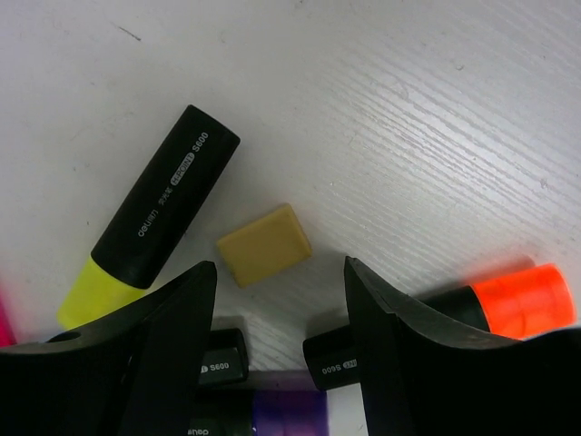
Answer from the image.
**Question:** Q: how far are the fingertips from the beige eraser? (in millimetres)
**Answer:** 13 mm

